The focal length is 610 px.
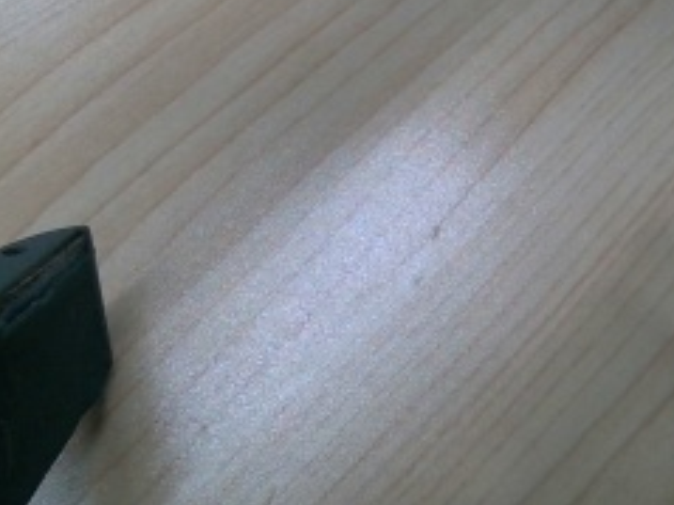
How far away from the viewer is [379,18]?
0.411 ft

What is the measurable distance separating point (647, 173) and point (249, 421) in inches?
3.26

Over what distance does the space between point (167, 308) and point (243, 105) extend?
1.63 inches

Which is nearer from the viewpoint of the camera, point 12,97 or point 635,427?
point 635,427

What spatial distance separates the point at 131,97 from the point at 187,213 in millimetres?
28

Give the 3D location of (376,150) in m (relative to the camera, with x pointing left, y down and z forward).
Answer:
(-0.007, -0.019, 0.113)

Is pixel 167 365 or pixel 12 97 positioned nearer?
pixel 167 365

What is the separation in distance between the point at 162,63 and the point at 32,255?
0.196 ft

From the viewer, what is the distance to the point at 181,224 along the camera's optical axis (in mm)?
108

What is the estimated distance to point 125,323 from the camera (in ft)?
0.332

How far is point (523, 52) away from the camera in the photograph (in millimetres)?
121

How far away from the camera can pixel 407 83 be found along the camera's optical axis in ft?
0.390

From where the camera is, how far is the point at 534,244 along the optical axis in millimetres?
105

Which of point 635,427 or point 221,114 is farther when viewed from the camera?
point 221,114

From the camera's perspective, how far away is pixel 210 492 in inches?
3.57

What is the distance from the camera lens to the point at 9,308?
68mm

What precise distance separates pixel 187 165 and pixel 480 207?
53 mm

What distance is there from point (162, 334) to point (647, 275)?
0.082m

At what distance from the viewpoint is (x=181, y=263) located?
0.105 m

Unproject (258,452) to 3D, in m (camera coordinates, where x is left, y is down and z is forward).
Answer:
(0.012, 0.030, 0.093)

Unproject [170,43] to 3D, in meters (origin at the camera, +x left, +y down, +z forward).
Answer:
(0.033, -0.042, 0.124)
